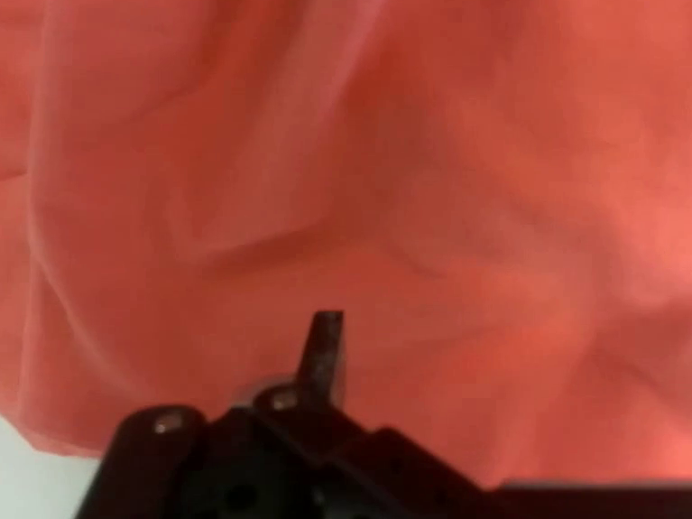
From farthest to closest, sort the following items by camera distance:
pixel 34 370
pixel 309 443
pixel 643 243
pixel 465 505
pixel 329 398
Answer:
pixel 34 370, pixel 643 243, pixel 329 398, pixel 309 443, pixel 465 505

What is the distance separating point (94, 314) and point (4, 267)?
0.051 m

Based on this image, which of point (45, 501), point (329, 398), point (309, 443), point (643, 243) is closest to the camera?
point (309, 443)

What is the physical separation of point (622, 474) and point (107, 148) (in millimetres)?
170

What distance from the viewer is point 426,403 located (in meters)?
0.195

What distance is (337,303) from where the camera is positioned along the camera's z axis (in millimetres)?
193

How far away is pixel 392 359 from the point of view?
194 mm

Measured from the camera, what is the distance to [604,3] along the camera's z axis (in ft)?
0.488

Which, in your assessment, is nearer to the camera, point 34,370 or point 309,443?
point 309,443

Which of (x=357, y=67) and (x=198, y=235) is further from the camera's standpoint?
(x=198, y=235)

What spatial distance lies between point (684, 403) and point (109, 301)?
0.167 metres

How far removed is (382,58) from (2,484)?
0.255m

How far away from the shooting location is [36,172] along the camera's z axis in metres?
0.188

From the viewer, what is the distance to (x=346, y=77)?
171 millimetres

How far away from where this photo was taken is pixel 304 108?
0.572ft

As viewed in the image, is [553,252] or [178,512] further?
[553,252]

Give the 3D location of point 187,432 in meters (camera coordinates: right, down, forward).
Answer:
(-0.025, 0.027, 0.108)

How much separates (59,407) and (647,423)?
18.1 centimetres

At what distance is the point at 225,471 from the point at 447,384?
0.307 feet

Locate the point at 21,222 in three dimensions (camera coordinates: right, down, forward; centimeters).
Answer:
(-10.4, -1.2, 22.1)

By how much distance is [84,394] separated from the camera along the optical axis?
0.217 meters

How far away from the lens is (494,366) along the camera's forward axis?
0.189 metres

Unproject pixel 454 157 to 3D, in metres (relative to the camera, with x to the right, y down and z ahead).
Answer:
(0.028, -0.026, 0.169)
